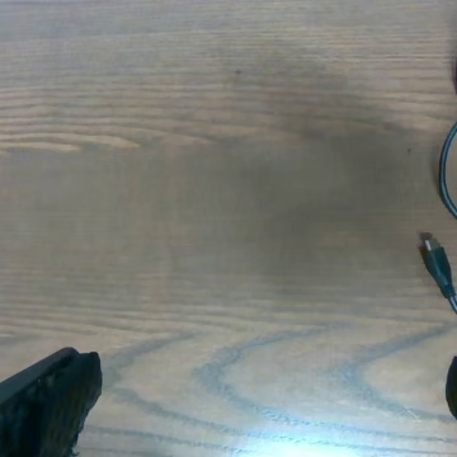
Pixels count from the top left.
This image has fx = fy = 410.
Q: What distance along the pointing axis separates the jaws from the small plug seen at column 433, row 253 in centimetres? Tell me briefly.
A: Estimated 23.7 cm.
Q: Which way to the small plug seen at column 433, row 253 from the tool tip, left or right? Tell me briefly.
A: Right!
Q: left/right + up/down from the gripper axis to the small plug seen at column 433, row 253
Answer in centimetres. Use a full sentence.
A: It's 13.4 cm to the right and 10.2 cm down in the gripper's frame.
